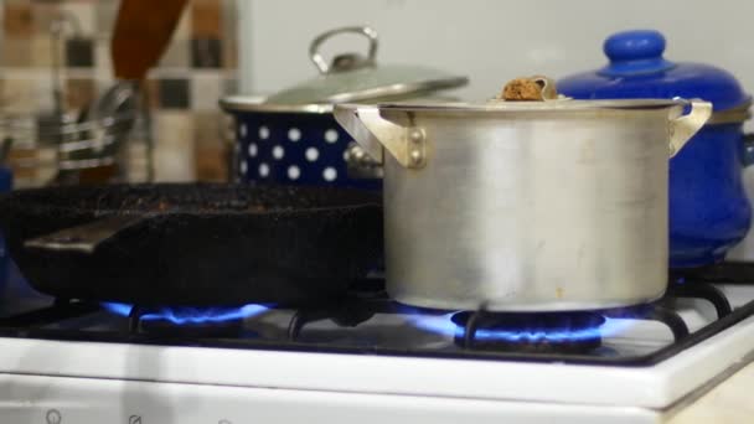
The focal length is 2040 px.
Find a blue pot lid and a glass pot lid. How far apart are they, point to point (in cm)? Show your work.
Blue pot lid: pixel (651, 75), depth ≈ 181.6 cm
Glass pot lid: pixel (362, 76), depth ≈ 195.4 cm
Offset in the image plane ≈ 25.9 cm
Depth offset = 195.4 − 181.6 = 13.8 cm
Total distance = √(offset in the image plane² + depth offset²) = √(25.9² + 13.8²) = 29.3 cm
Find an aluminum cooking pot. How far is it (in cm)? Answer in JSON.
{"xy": [523, 200], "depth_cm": 153.8}
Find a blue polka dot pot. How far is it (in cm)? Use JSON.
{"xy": [309, 118], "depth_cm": 192.6}
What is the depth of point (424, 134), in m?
1.563
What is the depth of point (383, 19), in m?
2.222
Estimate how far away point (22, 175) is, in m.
2.530
